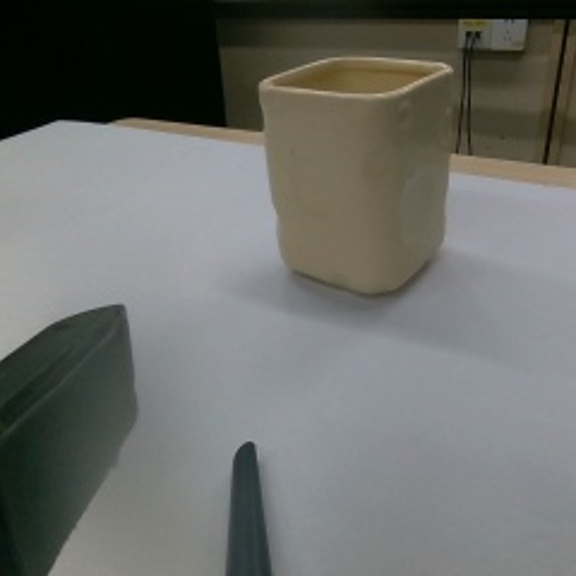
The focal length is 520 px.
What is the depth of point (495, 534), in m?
0.167
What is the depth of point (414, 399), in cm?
22.0
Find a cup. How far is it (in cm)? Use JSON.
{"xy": [358, 111], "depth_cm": 22.7}
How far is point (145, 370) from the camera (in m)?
0.246
